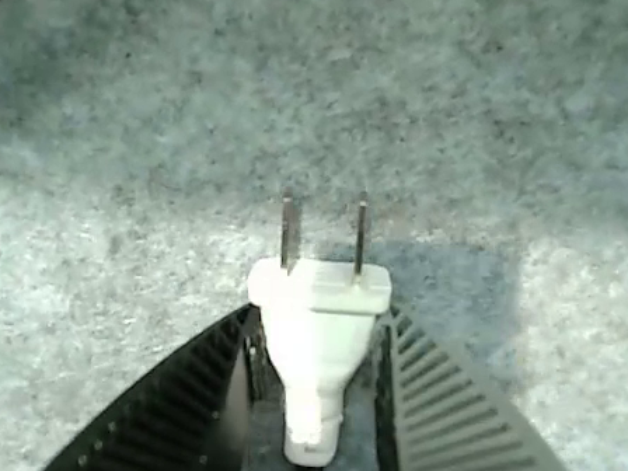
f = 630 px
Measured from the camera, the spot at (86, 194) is 104 mm away.
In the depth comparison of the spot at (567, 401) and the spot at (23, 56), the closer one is the spot at (23, 56).
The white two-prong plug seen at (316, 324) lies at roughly 108 mm from the camera.
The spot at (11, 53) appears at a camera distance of 97 mm.
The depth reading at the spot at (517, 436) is 88 mm.
